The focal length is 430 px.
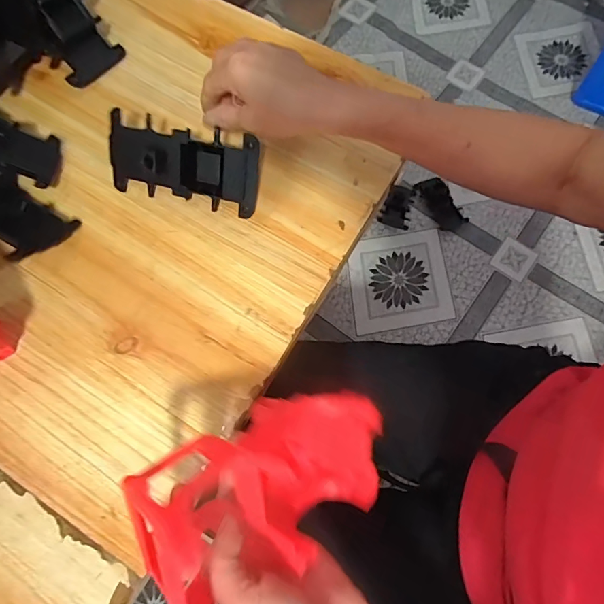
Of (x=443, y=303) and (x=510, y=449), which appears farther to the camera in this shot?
(x=443, y=303)

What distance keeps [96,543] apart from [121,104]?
41.8 cm

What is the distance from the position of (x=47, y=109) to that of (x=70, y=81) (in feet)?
0.134

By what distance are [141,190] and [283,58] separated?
187 millimetres

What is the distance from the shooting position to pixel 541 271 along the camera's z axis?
969 millimetres

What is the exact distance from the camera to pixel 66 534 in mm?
329

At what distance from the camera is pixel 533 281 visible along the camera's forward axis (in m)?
0.961

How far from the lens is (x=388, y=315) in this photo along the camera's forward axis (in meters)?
0.939

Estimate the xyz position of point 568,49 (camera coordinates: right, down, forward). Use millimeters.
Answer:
(733, -692, 1171)

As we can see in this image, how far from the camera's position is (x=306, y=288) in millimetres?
389

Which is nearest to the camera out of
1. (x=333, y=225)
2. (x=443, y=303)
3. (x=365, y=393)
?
(x=333, y=225)

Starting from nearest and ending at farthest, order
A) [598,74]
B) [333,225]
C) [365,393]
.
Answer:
[333,225] → [365,393] → [598,74]

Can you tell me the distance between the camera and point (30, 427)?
35.6cm

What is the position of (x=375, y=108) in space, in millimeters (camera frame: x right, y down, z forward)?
(56, -148, 327)

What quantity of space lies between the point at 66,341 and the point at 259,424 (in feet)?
0.657

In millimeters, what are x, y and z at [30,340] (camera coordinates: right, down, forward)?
(-241, 34, 378)

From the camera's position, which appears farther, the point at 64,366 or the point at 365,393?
the point at 365,393

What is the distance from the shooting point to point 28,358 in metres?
0.374

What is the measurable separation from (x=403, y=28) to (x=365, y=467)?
127.0 cm

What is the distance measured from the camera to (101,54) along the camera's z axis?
0.462 metres

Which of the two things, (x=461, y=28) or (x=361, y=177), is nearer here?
(x=361, y=177)

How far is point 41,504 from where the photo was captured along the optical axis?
33.6cm

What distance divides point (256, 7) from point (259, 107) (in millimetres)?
1086
